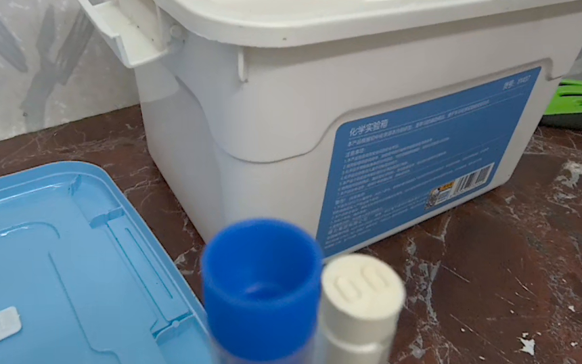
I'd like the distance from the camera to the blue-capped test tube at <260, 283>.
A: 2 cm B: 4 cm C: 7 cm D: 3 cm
C
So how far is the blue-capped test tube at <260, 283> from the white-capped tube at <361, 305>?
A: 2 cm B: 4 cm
A
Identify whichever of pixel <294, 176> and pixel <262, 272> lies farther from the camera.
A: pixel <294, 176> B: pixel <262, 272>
A
